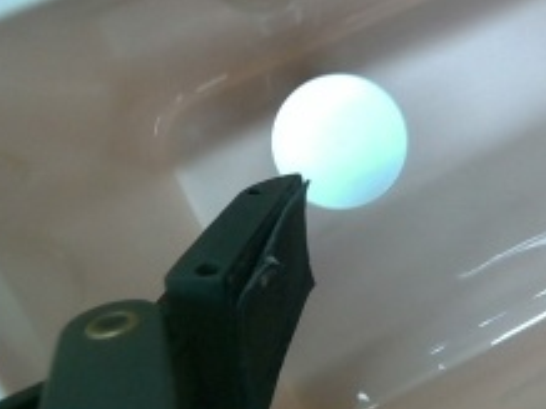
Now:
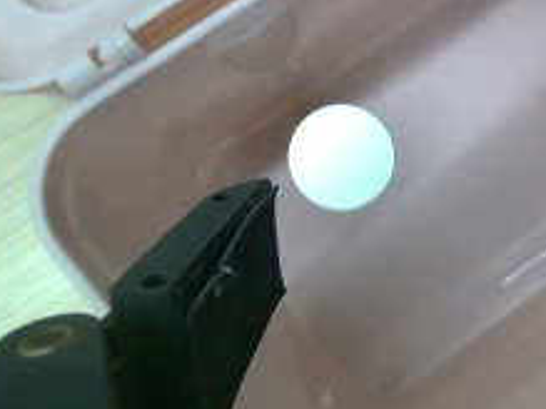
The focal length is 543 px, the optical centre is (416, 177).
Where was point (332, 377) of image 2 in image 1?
[278, 389]
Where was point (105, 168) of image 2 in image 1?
[9, 112]
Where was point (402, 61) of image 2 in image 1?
[428, 32]
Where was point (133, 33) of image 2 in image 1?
out of view
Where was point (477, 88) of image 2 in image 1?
[508, 82]
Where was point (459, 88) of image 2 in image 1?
[488, 78]
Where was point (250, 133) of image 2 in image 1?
[228, 85]
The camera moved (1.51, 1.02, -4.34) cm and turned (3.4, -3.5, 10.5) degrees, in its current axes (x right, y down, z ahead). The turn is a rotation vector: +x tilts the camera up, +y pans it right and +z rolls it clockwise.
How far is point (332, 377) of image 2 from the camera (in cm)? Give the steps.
Match in image 1: (278, 389)
Lens distortion: small
With the camera's turn undone = (278, 389) rotated by (-3.4, 3.5, -10.5) degrees = (354, 443)
Shift in y = 443 − 377 = 66 px
Pixels from centre = 443 − 177 = 266 px
Depth = (focal length × move down − pixels from centre × move ahead) / shift = (543 × 1.02 − 266 × (-4.34)) / 66 = (553.86 − (-1154.44)) / 66 = 1708.3 / 66 = 25.9 cm
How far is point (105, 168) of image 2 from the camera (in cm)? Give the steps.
Match in image 1: (9, 112)
Lens distortion: too large to triangulate
Estimated depth ≈ 15.1 cm
